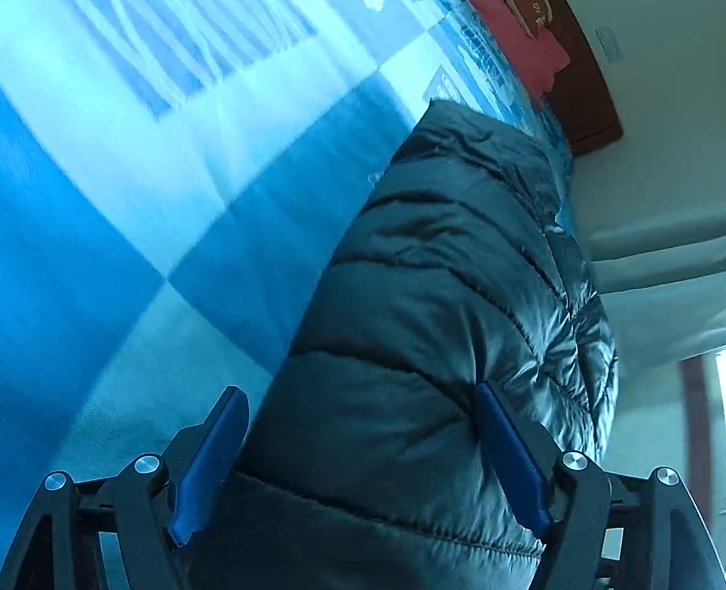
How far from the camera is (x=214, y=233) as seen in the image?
115 mm

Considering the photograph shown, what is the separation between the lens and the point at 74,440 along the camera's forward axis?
6.9 centimetres

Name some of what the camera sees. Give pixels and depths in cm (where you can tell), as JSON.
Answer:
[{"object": "wooden headboard", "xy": [585, 84], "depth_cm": 117.2}, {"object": "black puffer jacket", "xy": [445, 288]}, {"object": "red pillow", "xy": [503, 9], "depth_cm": 83.1}, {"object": "blue patterned bed cover", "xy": [67, 200], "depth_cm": 7.5}]

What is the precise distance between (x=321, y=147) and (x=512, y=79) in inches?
36.73

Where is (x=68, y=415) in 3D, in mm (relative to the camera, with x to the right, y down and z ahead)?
(-81, 34, 69)

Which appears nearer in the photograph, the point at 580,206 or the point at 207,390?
the point at 207,390

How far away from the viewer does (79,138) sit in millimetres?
77

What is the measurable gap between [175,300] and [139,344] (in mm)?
19

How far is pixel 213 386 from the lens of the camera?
107mm

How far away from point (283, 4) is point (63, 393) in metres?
0.223

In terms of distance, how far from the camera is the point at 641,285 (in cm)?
70.6

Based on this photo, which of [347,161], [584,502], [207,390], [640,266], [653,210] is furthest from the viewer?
[653,210]

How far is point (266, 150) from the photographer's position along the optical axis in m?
0.137

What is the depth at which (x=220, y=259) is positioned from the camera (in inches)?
4.57

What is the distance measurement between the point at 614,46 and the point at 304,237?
182.5 centimetres

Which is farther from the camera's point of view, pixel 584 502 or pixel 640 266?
pixel 640 266

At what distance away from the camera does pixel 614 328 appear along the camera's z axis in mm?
684

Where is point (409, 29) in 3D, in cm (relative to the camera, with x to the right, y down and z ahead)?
(4.9, -27.7, 29.5)
